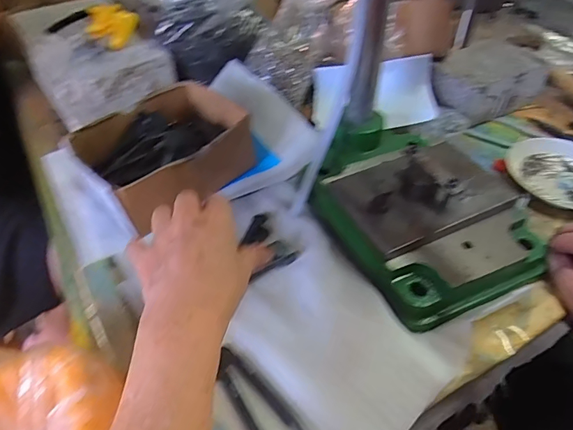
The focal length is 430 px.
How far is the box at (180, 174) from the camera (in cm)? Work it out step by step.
Endpoints: (114, 194), (247, 113)
Physical size ~ 16.6 cm
Size in pixels = sqrt((247 - 114)**2 + (194 - 113)**2) = 156 px
Depth = focal length * physical size / size in pixels = 430 * 16.6 / 156 = 45.8 cm
